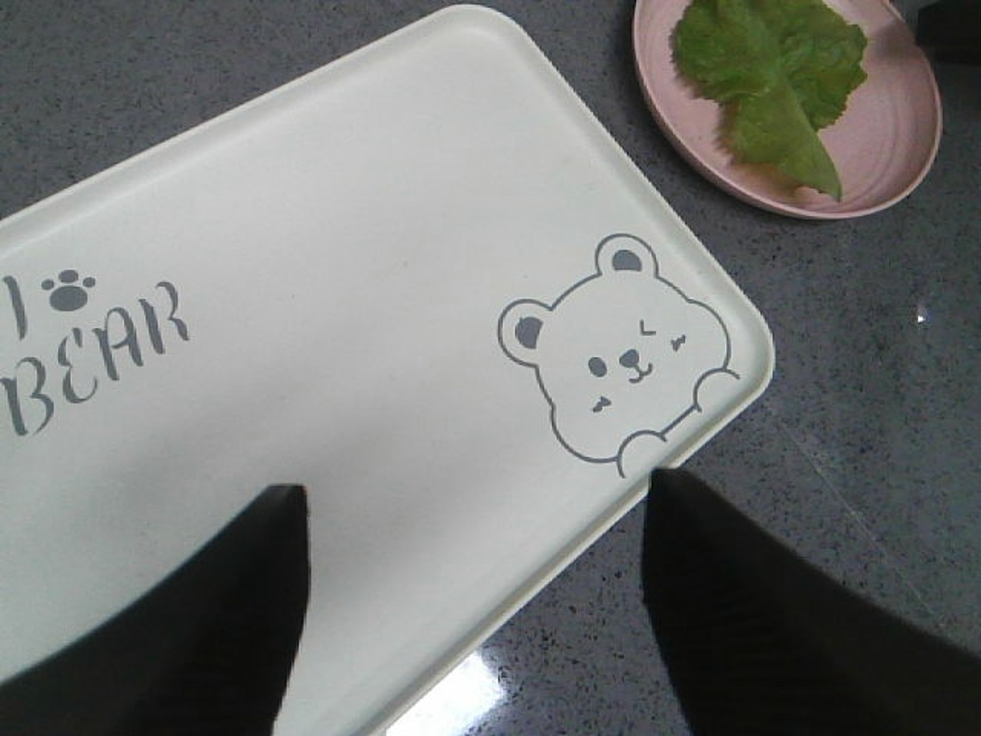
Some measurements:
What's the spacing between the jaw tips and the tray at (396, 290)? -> approximately 0.258 m
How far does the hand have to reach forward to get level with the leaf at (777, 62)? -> approximately 0.370 m
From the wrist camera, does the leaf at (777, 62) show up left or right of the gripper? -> right
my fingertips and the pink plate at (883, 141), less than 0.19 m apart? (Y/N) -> N
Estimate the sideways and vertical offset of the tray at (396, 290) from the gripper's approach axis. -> left 0.034 m; down 0.043 m
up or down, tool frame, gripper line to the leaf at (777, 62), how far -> up 0.057 m
